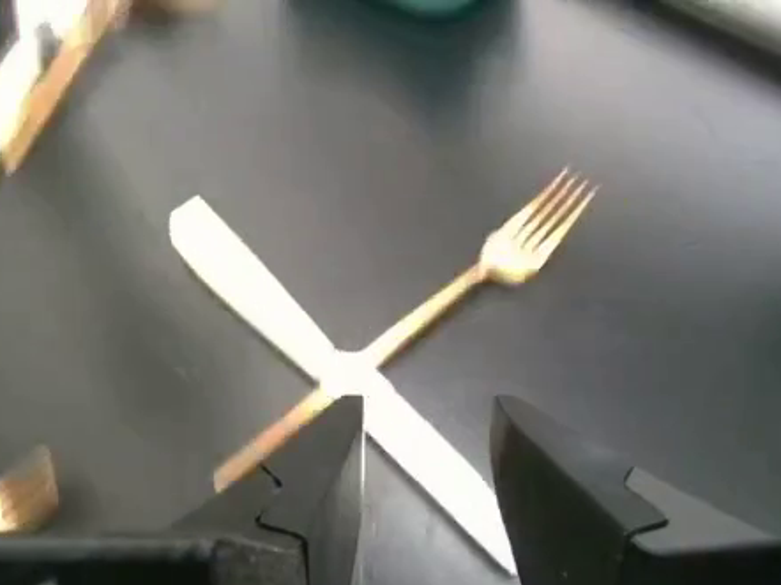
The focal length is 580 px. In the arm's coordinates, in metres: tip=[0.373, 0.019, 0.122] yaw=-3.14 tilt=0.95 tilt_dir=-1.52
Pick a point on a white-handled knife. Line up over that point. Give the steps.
White-handled knife: pixel (267, 319)
Where the gripper would land: (429, 559)
Error right in the image ~ -0.072 m
Error up in the image ~ 0.107 m
Image right, in the arm's axes = (cos(yaw), sin(yaw)) = (cos(-3.14), sin(-3.14)) = (-1.000, -0.002)
Image up, in the arm's axes = (-sin(yaw), cos(yaw)) = (0.002, -1.000)
Move = error right * image right + error up * image up = -0.072 * (-1.000, -0.002) + 0.107 * (0.002, -1.000) = (0.072, -0.107) m
Target = tip + move = (0.373, 0.019) + (0.072, -0.107) = (0.445, -0.088) m
Distance to move = sqrt(0.072**2 + (-0.107)**2) = 0.129 m
Lined up before the move (within 0.02 m)? 0.129 >= 0.02, so no
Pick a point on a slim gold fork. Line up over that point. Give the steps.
Slim gold fork: pixel (497, 267)
Where the gripper would land: (429, 559)
Error right in the image ~ 0.039 m
Error up in the image ~ 0.135 m
Image right, in the arm's axes = (cos(yaw), sin(yaw)) = (cos(-3.14), sin(-3.14)) = (-1.000, -0.002)
Image up, in the arm's axes = (-sin(yaw), cos(yaw)) = (0.002, -1.000)
Move = error right * image right + error up * image up = 0.039 * (-1.000, -0.002) + 0.135 * (0.002, -1.000) = (-0.039, -0.135) m
Target = tip + move = (0.373, 0.019) + (-0.039, -0.135) = (0.334, -0.116) m
Distance to move = sqrt((-0.039)**2 + (-0.135)**2) = 0.141 m
Lined up before the move (within 0.02 m)? 0.141 >= 0.02, so no
